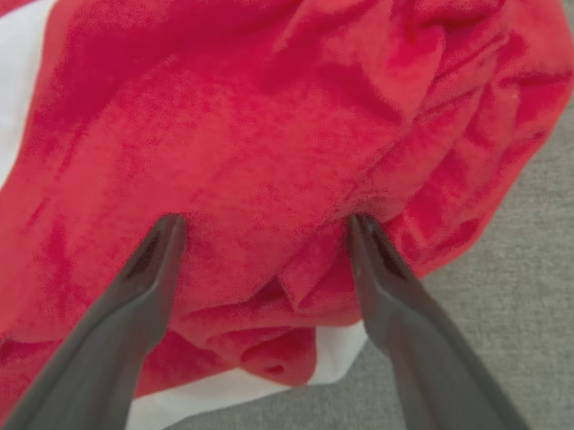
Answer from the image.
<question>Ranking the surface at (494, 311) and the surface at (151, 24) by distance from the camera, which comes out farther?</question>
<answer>surface at (494, 311)</answer>
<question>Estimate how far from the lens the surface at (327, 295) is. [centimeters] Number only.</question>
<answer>9.9</answer>
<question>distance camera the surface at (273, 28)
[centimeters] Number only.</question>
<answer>8.5</answer>
